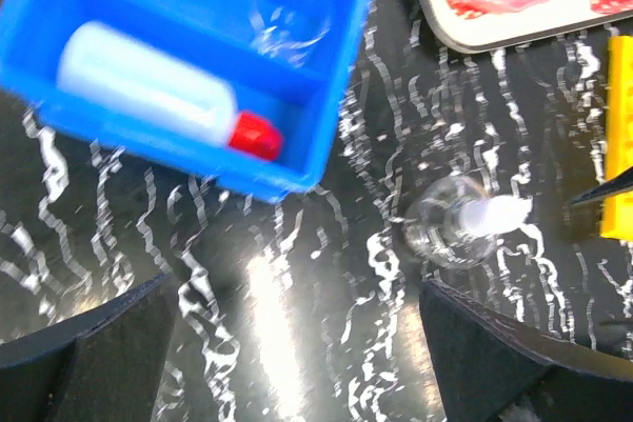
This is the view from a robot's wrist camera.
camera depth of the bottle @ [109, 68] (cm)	26.2
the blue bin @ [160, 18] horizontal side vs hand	left
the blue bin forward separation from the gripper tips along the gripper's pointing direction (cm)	20.7
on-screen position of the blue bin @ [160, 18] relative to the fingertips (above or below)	above
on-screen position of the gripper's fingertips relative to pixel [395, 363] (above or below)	above
